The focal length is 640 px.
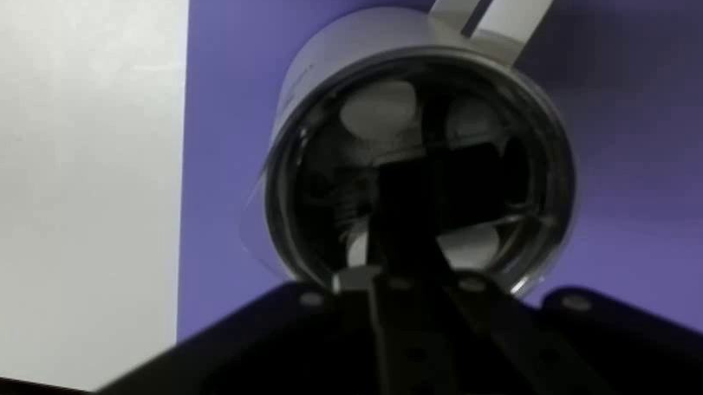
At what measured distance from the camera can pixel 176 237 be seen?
28.7cm

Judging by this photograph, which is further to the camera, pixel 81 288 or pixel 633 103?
pixel 81 288

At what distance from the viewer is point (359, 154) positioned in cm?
18.5

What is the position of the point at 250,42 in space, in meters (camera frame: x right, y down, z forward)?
(-0.041, -0.063, 0.252)

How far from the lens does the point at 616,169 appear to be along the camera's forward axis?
11.15 inches

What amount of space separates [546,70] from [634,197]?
7.1 cm

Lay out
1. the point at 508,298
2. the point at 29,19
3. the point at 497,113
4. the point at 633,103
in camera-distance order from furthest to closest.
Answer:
1. the point at 633,103
2. the point at 29,19
3. the point at 497,113
4. the point at 508,298

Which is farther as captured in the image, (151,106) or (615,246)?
(615,246)

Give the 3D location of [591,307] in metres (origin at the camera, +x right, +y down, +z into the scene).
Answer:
(0.044, 0.020, 0.123)

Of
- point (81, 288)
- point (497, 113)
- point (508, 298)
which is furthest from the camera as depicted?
point (81, 288)

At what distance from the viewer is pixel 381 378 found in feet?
0.304

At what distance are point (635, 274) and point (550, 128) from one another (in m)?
0.163

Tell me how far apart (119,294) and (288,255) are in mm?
151

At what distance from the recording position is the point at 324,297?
121 mm

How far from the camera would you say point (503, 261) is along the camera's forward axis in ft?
0.628

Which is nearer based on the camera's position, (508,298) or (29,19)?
(508,298)

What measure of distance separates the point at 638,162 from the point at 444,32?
0.137 m

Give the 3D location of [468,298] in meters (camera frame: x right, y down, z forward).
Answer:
(0.022, 0.019, 0.126)

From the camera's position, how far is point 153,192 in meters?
0.278

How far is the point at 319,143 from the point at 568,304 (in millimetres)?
81

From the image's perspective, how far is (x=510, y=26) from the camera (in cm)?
17.5

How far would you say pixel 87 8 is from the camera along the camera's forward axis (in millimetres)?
245

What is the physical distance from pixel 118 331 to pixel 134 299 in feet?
0.070
